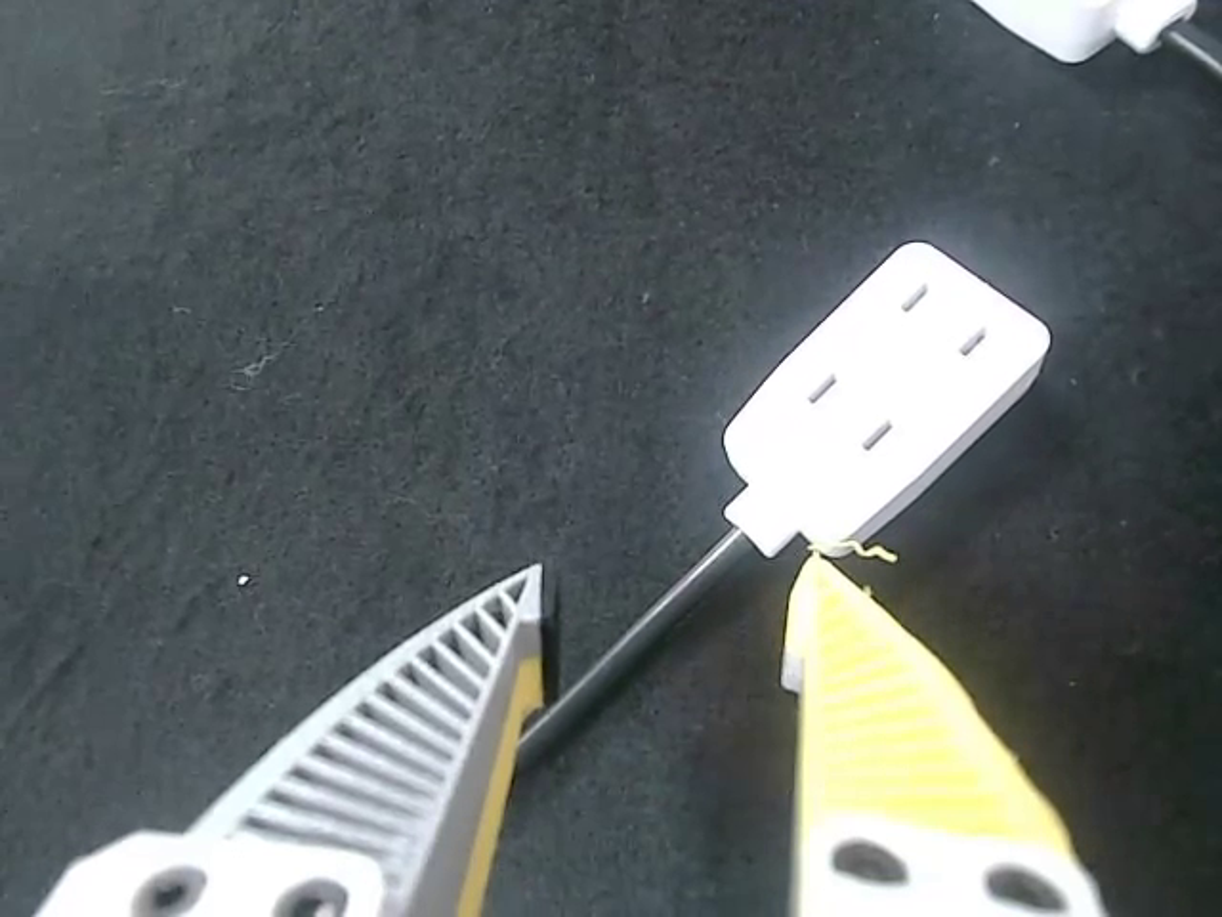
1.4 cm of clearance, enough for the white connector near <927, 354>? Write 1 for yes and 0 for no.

0

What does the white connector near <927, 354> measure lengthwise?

5.6 cm

